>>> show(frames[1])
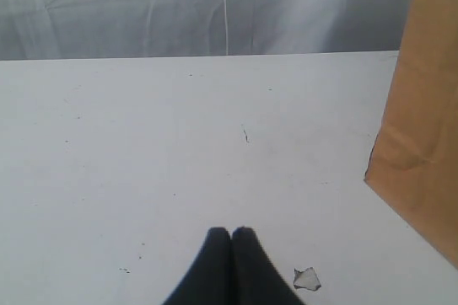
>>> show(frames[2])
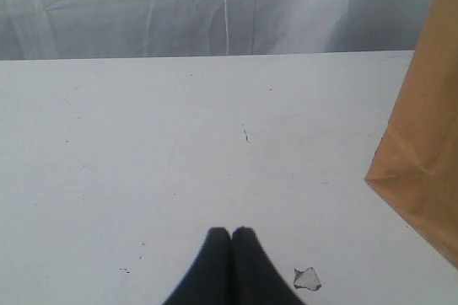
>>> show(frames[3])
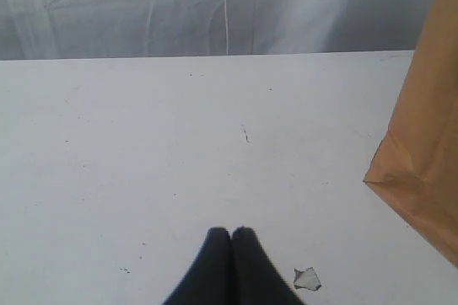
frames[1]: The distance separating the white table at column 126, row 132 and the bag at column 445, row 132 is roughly 34cm.
